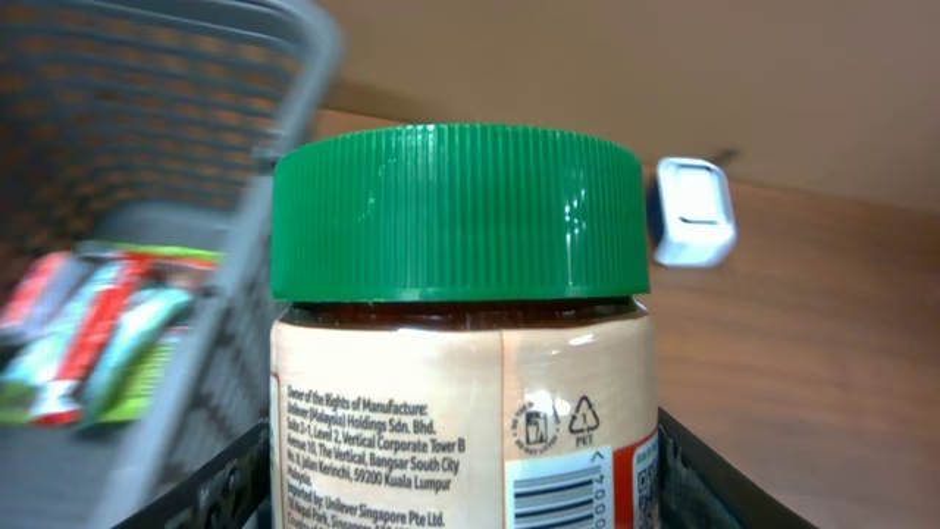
Along the image's horizontal axis, which side of the jaws does the barcode seen at column 560, row 485 fall on? Right.
Please determine whether the ribbed green screw lid seen at column 432, row 212 is within 0.03 m of the gripper's fingertips in straight-line distance. Return a boolean. False
From the green-lidded jar seen at column 464, row 359, which vertical direction in the image leads to the barcode seen at column 560, row 485? Say up or down. Down.
